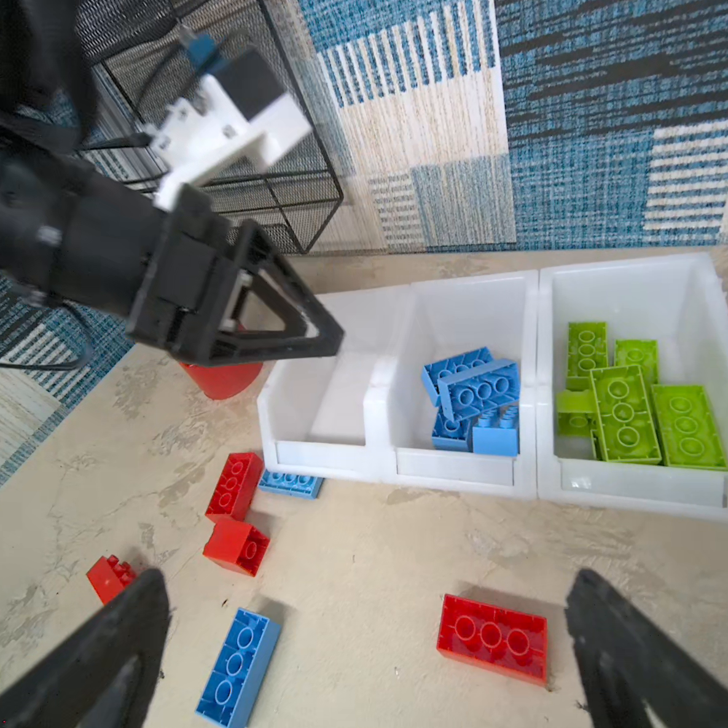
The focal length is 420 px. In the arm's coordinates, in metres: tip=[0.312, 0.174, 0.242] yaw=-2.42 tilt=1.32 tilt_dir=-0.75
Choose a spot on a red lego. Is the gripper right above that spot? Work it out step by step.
Red lego: pixel (491, 637)
Spot straight below the gripper: below the picture
Gap right in the picture ≈ 0.010 m
Gap up in the picture ≈ 0.048 m
Picture right, in the arm's axes = (cos(yaw), sin(yaw)) = (cos(-2.42), sin(-2.42)) = (-0.751, -0.661)
Picture up, in the arm's axes = (-sin(yaw), cos(yaw)) = (0.661, -0.751)
Move = gap right · picture right + gap up · picture up = 0.010 · (-0.751, -0.661) + 0.048 · (0.661, -0.751) = (0.024, -0.043) m
Target = tip + move = (0.312, 0.174) + (0.024, -0.043) = (0.336, 0.131) m
Distance to move = √(0.024² + (-0.043)²) = 0.049 m
Lined up (within 0.02 m)? 0.049 ≥ 0.02, so no
